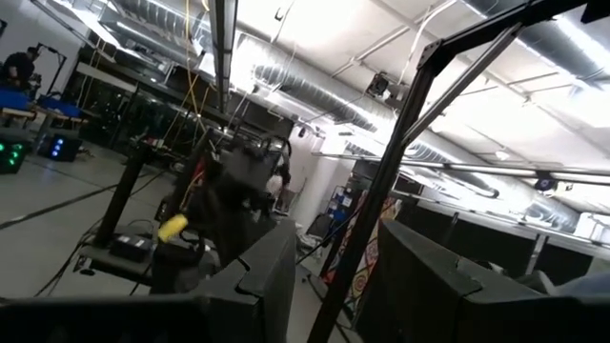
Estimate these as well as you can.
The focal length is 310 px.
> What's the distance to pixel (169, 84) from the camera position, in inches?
224.9 in
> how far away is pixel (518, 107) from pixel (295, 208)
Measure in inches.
153.0 in
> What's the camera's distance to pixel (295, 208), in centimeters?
599.5 cm
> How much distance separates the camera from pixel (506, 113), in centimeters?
383.9 cm
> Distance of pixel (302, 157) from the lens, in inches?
239.2 in
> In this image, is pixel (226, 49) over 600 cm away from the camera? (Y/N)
N
